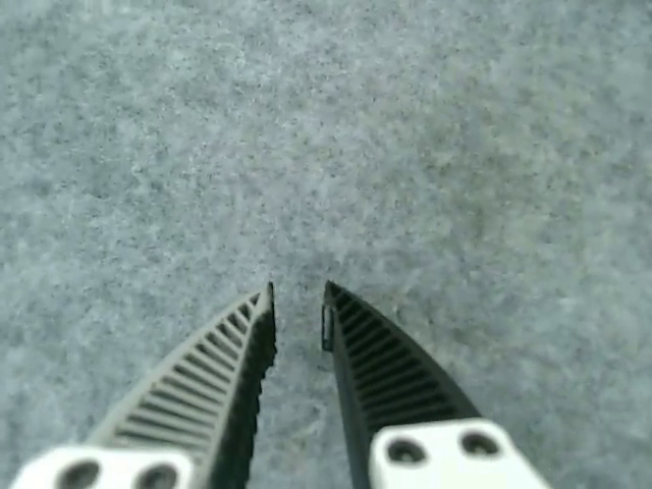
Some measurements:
what is distance of the spot at pixel x=487, y=399 to the camera
[a] 26.8 cm
[b] 14.4 cm
[b] 14.4 cm
Estimate the distance from the camera to the spot at pixel x=418, y=198.
[a] 20.8 cm
[b] 14.7 cm
[b] 14.7 cm
What's the z-distance of the spot at pixel x=534, y=44 from the camera?
[a] 26.4 cm
[b] 15.0 cm
[c] 46.3 cm
[b] 15.0 cm
Measure the spot at pixel x=418, y=198 to the spot at pixel x=487, y=399, straight line.
[a] 18.1 cm
[b] 6.7 cm
[c] 11.0 cm
[d] 4.1 cm
[b] 6.7 cm
Please tell me the depth of the spot at pixel x=63, y=160 as seen from the camera.
[a] 7.1 cm
[b] 14.4 cm
[c] 29.2 cm
[b] 14.4 cm
is the spot at pixel x=361, y=114 more distant from the lens than the spot at pixel x=467, y=427
[a] Yes
[b] No
[a] Yes
